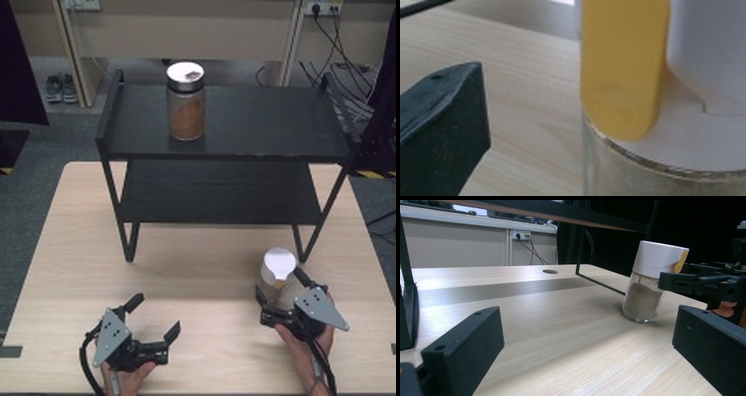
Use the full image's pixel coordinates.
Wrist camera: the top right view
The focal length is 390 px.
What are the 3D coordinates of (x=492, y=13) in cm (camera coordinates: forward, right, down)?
(44.0, -8.9, -9.5)

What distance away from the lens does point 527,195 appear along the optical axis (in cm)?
21.5

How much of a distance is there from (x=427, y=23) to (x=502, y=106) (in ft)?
0.594

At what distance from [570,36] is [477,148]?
0.301 meters

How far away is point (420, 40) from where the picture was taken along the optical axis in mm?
379

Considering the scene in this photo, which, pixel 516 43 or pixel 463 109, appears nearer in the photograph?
pixel 463 109

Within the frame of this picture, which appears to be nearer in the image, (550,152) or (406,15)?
(550,152)

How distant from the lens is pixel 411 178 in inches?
2.76

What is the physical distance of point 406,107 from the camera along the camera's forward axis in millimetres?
77

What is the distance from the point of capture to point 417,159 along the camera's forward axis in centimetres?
7.1

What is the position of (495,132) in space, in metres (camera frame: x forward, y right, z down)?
(0.260, -0.048, 0.021)

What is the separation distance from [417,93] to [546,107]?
0.653ft

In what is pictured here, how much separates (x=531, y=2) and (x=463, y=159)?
0.407 m

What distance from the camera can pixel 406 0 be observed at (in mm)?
475

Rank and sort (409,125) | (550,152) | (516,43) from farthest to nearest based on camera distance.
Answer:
(516,43) → (550,152) → (409,125)

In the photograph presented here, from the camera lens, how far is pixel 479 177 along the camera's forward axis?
0.227m

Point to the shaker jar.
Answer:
[745, 17]

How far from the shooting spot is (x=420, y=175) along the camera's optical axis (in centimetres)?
7.3
